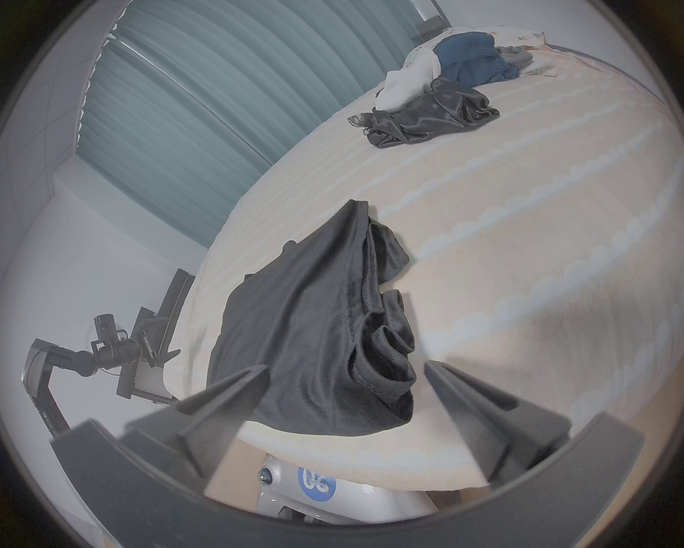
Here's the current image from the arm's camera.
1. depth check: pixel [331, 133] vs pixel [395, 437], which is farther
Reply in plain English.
Looks like pixel [331, 133].
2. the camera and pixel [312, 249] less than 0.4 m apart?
yep
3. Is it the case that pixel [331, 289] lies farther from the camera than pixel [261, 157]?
nope
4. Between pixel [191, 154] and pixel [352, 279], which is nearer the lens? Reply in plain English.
Pixel [352, 279].
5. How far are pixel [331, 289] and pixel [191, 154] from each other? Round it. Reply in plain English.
Looks like 2.10 m.
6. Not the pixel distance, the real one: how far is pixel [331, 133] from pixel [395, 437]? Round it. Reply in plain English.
I get 0.85 m.
